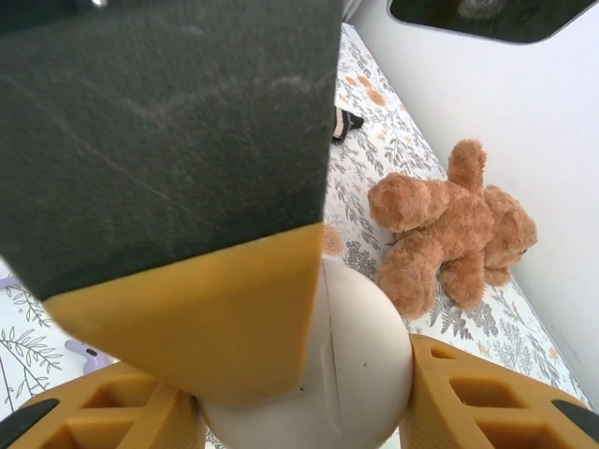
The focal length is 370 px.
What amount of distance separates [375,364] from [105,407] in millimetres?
52

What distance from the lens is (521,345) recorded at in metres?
0.498

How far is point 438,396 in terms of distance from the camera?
64 mm

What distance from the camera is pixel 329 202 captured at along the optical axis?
1.509ft

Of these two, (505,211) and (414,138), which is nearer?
(505,211)

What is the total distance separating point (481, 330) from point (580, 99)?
1.193 ft

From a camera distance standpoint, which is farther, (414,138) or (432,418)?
(414,138)

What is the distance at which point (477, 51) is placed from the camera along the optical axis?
25.16 inches

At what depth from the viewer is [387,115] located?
655 mm

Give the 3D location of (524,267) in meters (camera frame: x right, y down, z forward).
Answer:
(0.369, 0.073, 0.602)

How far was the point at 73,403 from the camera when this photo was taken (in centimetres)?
6.3

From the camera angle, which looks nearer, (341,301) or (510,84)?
(341,301)

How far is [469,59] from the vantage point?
0.652 m

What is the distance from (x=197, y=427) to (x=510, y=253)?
0.509m

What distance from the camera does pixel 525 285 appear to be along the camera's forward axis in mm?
601

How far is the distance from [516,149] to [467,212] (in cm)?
24.2

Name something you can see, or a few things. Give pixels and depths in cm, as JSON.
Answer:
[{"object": "teddy bear", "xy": [460, 224], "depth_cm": 44.2}]

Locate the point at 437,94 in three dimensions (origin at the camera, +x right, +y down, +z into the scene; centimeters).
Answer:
(26.4, -24.8, 70.6)
